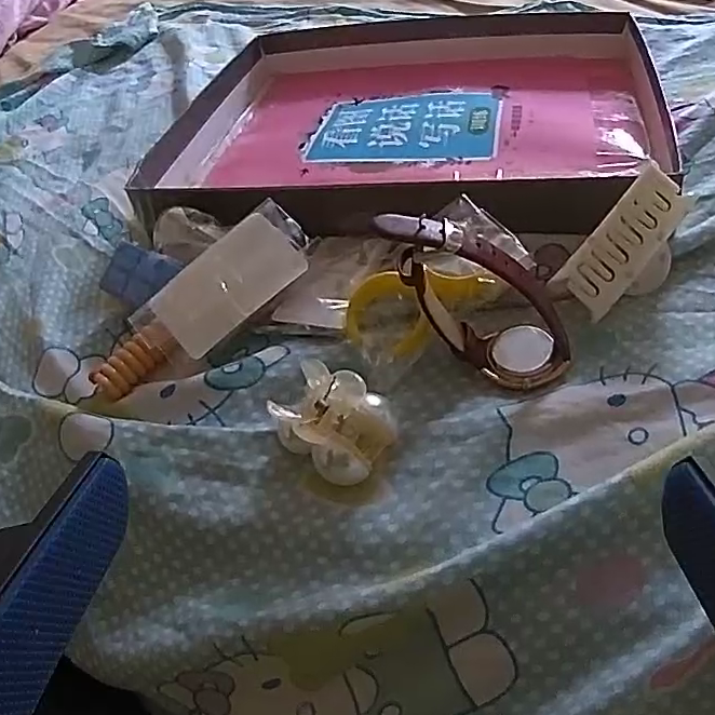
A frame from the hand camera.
To list the cream pearl-trimmed hair clip seen at <337, 422> ahead of the brown-strapped wristwatch seen at <488, 314> when naming things across the image from one edge to the other, which edge, right or left, do you begin at?

left

In standard image coordinates, where y grows downward, which of the brown-strapped wristwatch seen at <488, 314> or the pink booklet seen at <434, 131> has the smaller y value?

the pink booklet

So that the arms' paths don't cross, which object should the right-hand arm in the image handle, the cream comb-like clip seen at <629, 244> or the cream pearl-trimmed hair clip seen at <337, 422>?

the cream comb-like clip

The brown-strapped wristwatch seen at <488, 314> would vanish from the frame earliest under a pan in which direction, left or right?

left

Sweeping a ruler's edge top-to-bottom across the picture, which object does it meet first, the pink booklet seen at <434, 131> or the cream comb-like clip seen at <629, 244>?

the pink booklet

Which side of the cream comb-like clip seen at <629, 244> is the inner side, facing the pink booklet seen at <434, 131>, in the image, left or right?

left

